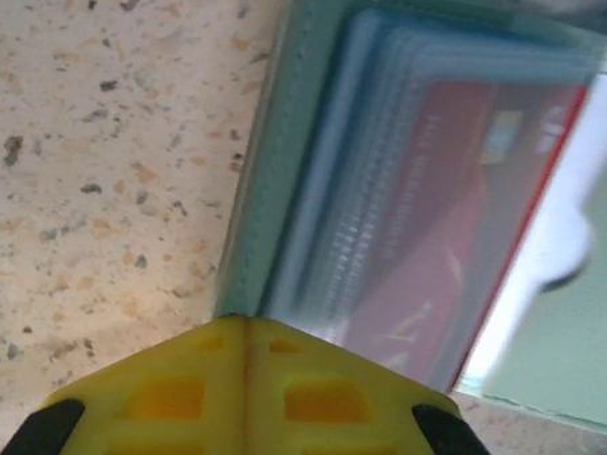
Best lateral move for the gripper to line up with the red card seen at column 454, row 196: right.
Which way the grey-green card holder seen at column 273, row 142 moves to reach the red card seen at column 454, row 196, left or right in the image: right.
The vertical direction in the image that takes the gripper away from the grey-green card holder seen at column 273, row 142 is down.
